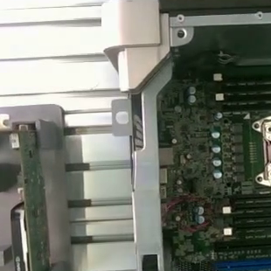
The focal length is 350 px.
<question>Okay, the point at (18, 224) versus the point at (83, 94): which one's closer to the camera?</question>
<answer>The point at (18, 224)</answer>
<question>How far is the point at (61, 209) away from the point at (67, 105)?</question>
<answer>11.4 cm</answer>
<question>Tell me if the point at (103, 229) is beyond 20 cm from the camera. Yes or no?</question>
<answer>Yes</answer>
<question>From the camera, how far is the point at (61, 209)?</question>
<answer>38.2 cm</answer>
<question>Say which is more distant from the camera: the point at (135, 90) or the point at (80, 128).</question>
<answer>The point at (80, 128)</answer>
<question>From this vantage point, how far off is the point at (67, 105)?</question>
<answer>39.2 cm</answer>
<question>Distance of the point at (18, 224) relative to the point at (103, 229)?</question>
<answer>10.3 cm</answer>
